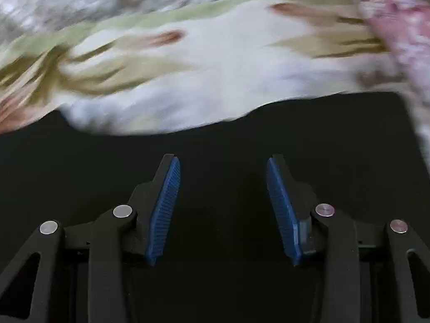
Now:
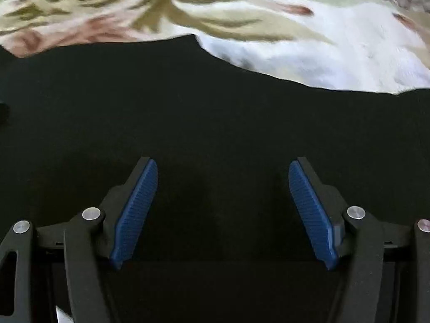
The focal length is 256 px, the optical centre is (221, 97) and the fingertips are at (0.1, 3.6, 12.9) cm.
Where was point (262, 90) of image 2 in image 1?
[109, 153]
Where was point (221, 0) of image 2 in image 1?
[96, 52]
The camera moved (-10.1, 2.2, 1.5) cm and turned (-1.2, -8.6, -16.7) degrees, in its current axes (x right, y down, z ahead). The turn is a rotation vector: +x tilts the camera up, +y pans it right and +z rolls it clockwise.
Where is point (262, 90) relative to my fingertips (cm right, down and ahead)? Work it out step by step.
In image 1: (109, 153)
Lens distortion: too large to triangulate
Depth by eye ≈ 18.7 cm
Right of the camera = (x − centre x) × depth ÷ focal length = (262 − 221) × 18.7 ÷ 256 = 3.0 cm
Down from the camera = (y − centre y) × depth ÷ focal length = (90 − 97) × 18.7 ÷ 256 = -0.5 cm
Offset = (right, down, depth) − fingertips = (3.0, -0.5, 18.7) − (0.1, 3.6, 12.9) = (2.9, -4.1, 5.8) cm
Would the fingertips close on that exact spot? no
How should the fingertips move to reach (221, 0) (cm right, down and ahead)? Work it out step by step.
In image 1: (96, 52)
Lens distortion: too large to triangulate
Depth by eye ≈ 32.7 cm
Right of the camera ≈ 0.0 cm
Down from the camera ≈ -13.1 cm
Offset = (right, down, depth) − fingertips = (0.0, -13.1, 32.7) − (0.1, 3.6, 12.9) = (-0.1, -16.7, 19.8) cm
Would the fingertips close on that exact spot? no
